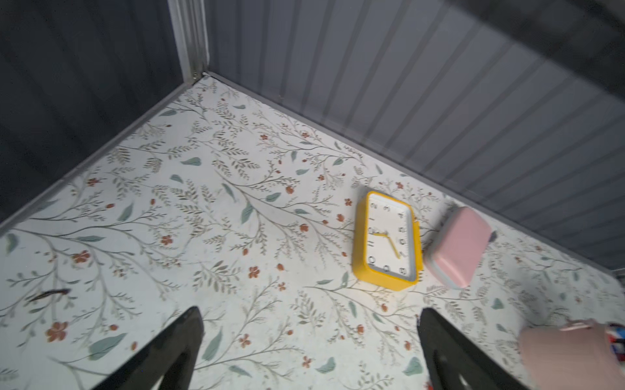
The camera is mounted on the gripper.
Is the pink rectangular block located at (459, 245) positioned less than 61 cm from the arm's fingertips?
Yes.
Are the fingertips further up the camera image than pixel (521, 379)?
Yes.
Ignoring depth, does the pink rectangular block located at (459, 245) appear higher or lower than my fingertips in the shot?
Higher.
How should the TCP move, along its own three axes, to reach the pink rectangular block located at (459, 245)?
Right: 26.4 cm, then down: 16.5 cm, then forward: 24.9 cm.
